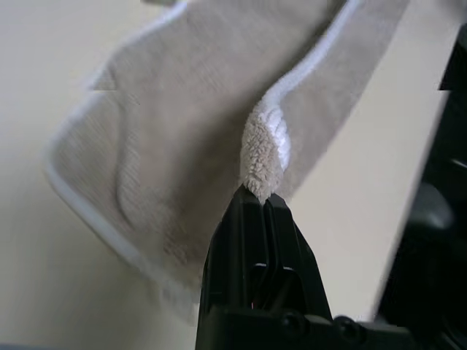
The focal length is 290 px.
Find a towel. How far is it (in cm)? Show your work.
Position in the image: (236, 91)
Endpoints: (140, 34), (309, 170)
Span in pixels = √((309 − 140)² + (170 − 34)²) = 217 px
True span ≈ 16.1 cm
Distance = focal length × true span ÷ span in pixels = 290 × 16.1 ÷ 217 = 21.5 cm
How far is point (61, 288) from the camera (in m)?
0.155
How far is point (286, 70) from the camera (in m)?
0.242
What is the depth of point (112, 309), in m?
0.159
